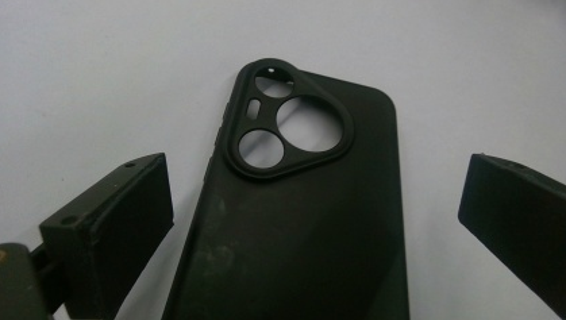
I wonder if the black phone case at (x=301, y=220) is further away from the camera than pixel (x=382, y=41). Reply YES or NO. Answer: NO
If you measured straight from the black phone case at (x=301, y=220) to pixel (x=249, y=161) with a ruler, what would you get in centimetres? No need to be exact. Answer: 4 cm
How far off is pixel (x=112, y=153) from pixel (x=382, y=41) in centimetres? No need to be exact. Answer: 16 cm
